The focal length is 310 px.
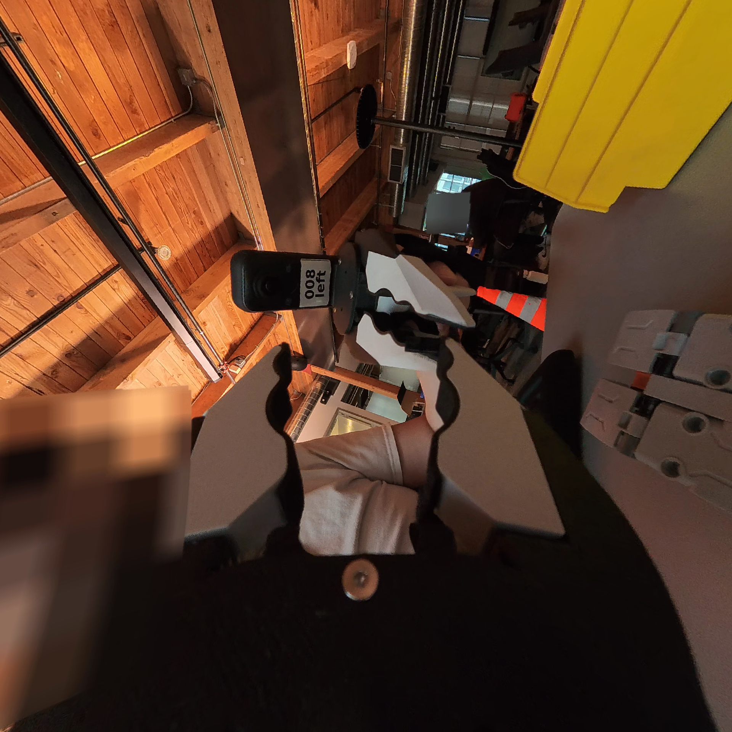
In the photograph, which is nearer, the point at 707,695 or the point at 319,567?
the point at 319,567

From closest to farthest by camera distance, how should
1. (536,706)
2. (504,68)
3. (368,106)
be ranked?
(536,706)
(504,68)
(368,106)

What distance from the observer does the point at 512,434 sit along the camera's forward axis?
0.083 m

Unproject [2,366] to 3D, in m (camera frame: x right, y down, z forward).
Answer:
(-2.406, 0.004, 2.033)

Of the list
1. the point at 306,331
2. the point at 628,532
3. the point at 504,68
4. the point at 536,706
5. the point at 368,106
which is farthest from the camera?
the point at 306,331

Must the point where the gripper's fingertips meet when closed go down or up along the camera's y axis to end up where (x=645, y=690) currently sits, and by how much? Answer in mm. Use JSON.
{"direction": "down", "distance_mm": 58}

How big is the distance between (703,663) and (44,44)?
323.0cm

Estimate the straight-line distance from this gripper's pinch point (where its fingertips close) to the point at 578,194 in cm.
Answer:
21.2

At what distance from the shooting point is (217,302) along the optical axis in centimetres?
373.5

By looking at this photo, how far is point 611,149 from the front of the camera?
0.206 meters

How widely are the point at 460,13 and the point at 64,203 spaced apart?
21.574 feet

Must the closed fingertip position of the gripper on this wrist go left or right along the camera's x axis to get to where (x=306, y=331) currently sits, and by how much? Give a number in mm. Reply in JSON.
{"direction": "left", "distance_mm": 953}

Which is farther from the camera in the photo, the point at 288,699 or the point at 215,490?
the point at 215,490

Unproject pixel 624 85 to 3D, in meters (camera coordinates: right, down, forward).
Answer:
(0.153, -0.165, 0.182)

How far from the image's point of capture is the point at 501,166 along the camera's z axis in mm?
2937

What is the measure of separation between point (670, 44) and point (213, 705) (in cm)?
31.0

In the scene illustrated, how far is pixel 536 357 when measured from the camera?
2.618m

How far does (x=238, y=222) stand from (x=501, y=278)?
297.8 centimetres

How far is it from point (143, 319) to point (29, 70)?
1808 mm

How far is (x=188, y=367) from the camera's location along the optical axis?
11.919 ft

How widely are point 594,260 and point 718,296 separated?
0.579ft

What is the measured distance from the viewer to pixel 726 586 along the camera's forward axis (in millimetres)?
103

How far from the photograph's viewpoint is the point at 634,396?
0.386ft

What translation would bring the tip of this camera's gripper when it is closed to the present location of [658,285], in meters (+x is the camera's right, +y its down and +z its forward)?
(0.182, -0.036, 0.036)

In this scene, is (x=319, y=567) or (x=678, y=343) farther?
(x=678, y=343)

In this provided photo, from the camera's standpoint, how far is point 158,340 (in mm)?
2828

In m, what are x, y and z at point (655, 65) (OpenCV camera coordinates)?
(0.163, -0.169, 0.173)
